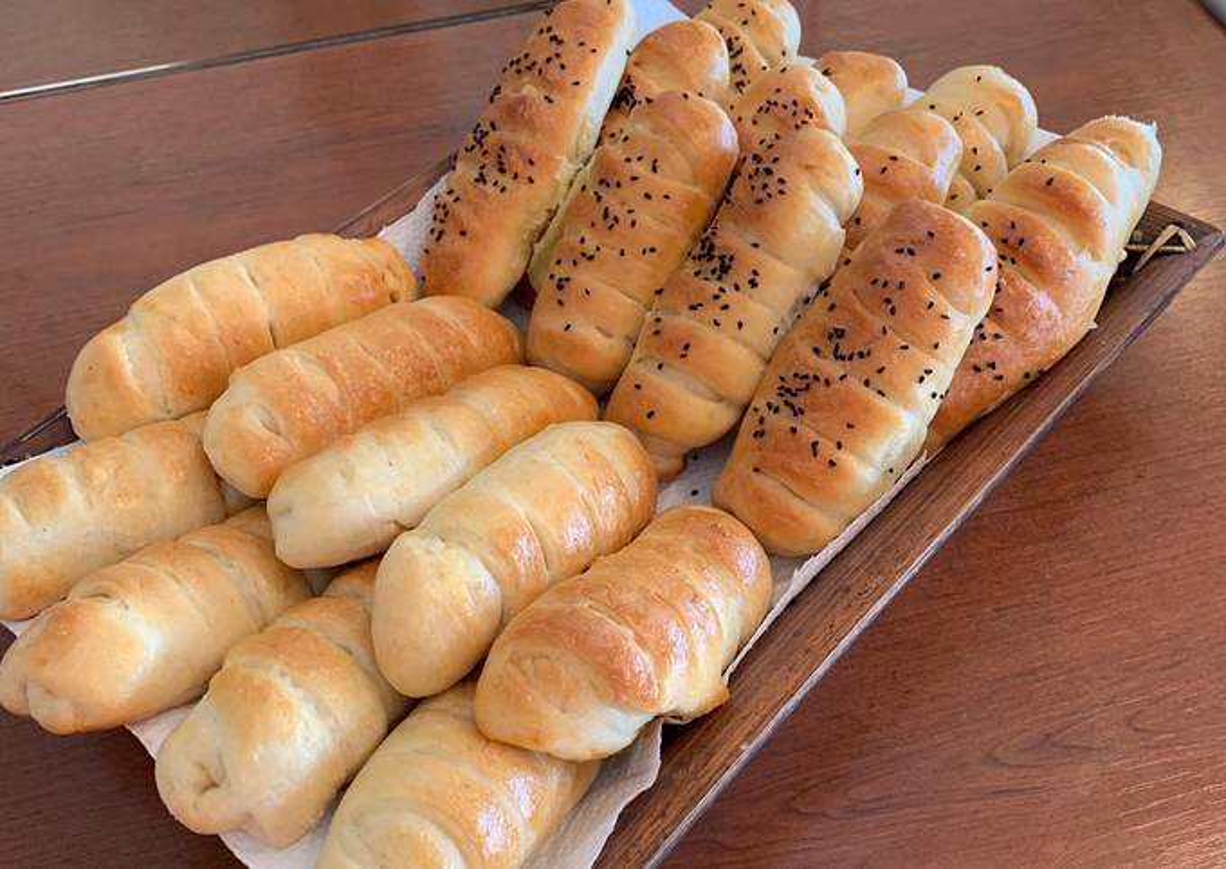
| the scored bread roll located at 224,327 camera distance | 56 centimetres |
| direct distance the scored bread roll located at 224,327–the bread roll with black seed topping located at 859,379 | 21 centimetres |
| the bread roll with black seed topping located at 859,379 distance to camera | 53 centimetres |
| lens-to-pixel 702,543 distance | 51 centimetres |
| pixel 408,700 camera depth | 49 centimetres |
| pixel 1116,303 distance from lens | 59 centimetres |
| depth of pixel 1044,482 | 59 centimetres |
